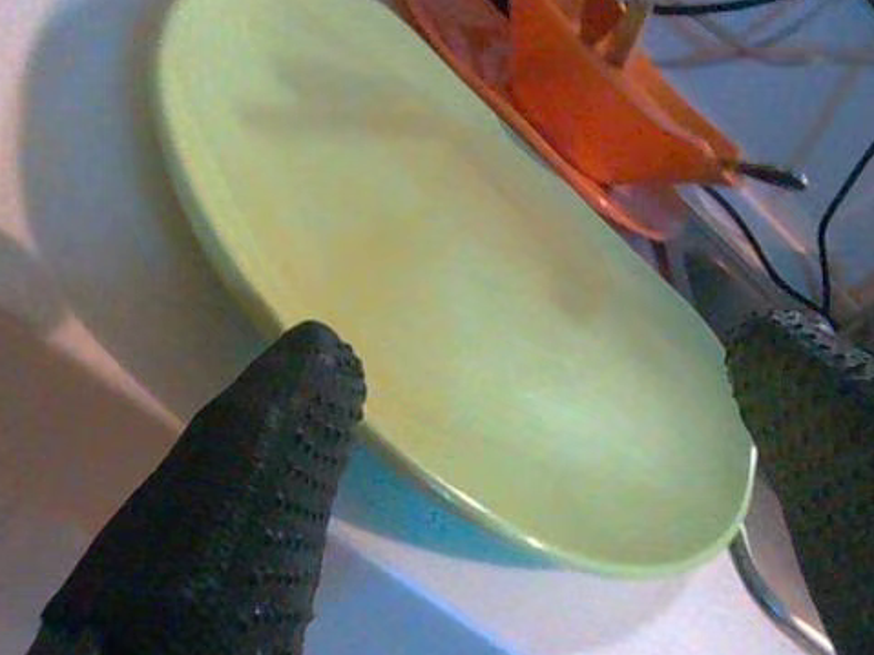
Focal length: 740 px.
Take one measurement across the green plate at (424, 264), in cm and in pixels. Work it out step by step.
Physical size ≈ 20.0 cm
Opposite edges: (168, 11), (716, 552)
Size in pixels = √((716 − 168)² + (552 − 11)²) = 770 px
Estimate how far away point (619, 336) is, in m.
0.278
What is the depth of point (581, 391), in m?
0.234
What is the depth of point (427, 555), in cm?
15.2
